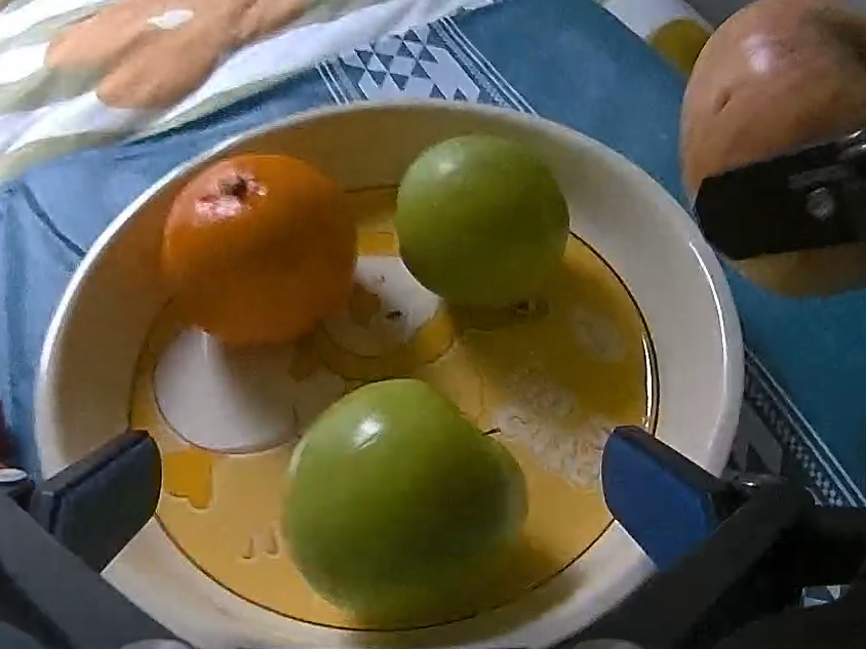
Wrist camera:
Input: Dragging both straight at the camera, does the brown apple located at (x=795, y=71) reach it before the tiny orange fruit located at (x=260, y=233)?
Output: yes
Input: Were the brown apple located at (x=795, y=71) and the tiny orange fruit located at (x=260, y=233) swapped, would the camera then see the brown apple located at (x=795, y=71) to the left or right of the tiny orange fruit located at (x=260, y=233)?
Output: left
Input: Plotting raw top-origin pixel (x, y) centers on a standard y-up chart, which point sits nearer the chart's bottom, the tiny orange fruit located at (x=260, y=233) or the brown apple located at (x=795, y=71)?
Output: the brown apple
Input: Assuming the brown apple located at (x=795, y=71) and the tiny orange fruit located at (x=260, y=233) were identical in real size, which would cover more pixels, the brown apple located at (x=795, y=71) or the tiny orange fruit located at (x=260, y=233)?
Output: the brown apple
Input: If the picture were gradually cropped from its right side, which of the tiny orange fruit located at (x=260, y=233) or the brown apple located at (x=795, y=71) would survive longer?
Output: the tiny orange fruit
